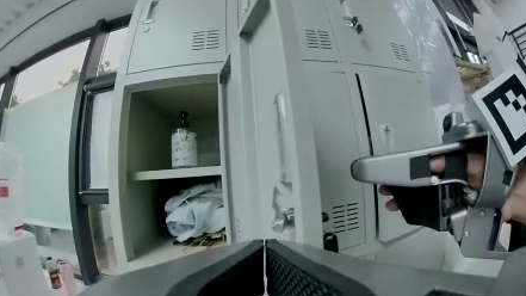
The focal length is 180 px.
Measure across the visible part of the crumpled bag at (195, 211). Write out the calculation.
True size ≈ 13.5 cm
Edges: (190, 189), (201, 237)
Apparent size = √((201 - 190)² + (237 - 189)²) = 49 px
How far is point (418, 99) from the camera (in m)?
0.435
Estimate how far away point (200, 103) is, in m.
0.509
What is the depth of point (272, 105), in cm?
18.9
